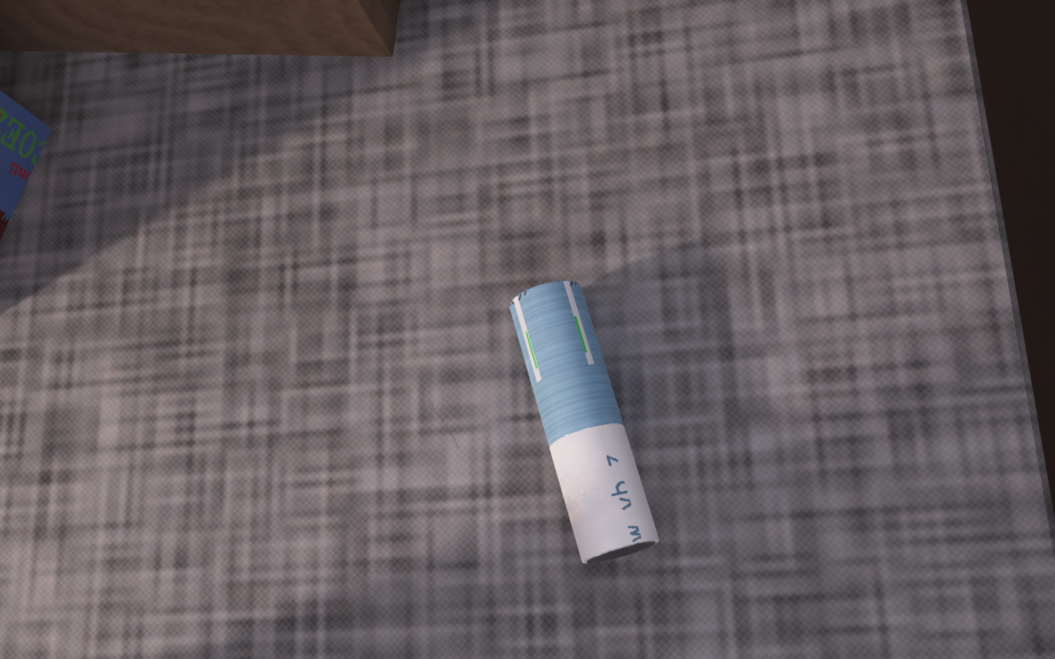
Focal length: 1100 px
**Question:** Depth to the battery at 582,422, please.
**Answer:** 25.2 centimeters.

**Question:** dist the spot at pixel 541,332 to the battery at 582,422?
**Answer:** 2.4 centimeters.

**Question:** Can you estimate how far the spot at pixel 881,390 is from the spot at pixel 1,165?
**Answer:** 24.5 centimeters.

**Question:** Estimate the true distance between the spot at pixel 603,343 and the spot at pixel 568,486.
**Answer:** 4.1 centimeters.

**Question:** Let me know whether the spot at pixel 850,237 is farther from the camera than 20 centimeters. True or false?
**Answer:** True.

